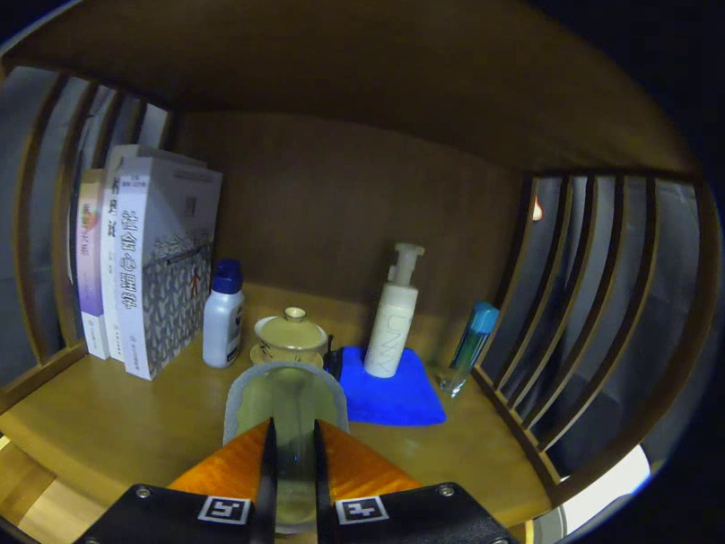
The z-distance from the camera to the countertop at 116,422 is 149mm.
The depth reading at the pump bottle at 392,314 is 331mm.
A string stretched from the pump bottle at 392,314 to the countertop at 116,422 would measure 312mm.
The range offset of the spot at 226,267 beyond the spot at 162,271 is 39mm.
